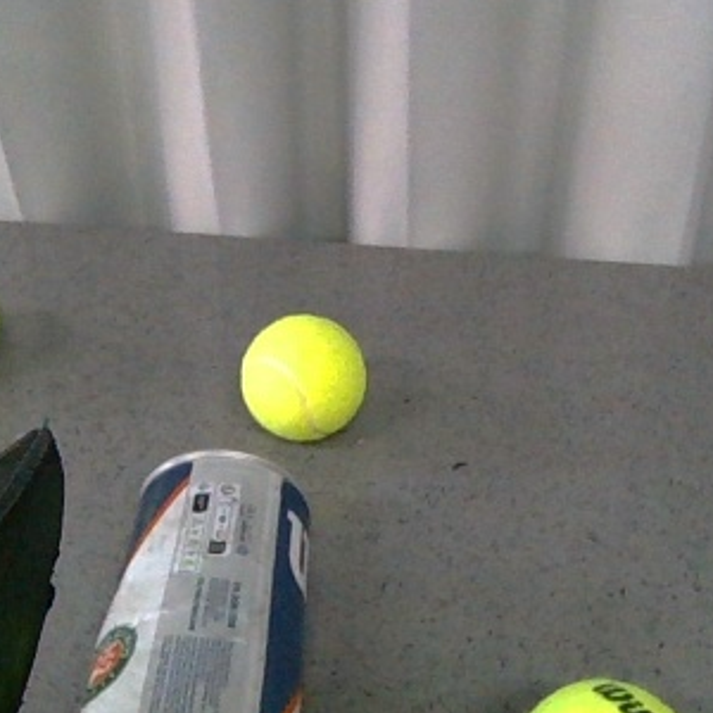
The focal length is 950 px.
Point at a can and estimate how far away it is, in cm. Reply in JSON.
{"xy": [191, 702], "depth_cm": 31.3}
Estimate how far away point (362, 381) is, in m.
0.523
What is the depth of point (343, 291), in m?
0.663
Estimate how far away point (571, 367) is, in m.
0.587
